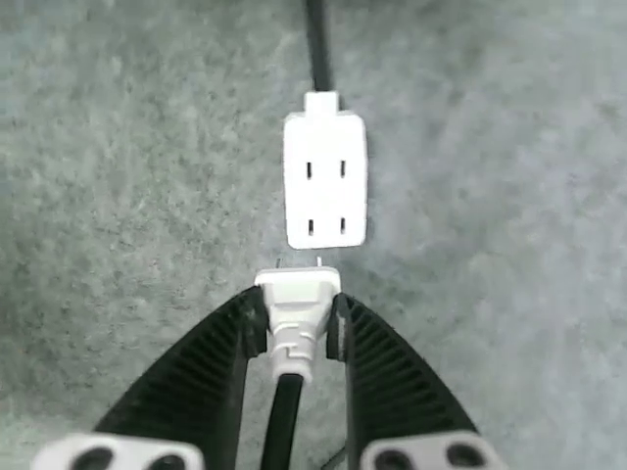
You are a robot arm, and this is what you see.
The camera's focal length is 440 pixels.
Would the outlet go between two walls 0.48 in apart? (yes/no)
No

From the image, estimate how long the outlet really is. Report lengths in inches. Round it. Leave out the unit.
2

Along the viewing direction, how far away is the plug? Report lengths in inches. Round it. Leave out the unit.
5

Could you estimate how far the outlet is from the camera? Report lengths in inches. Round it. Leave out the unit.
6

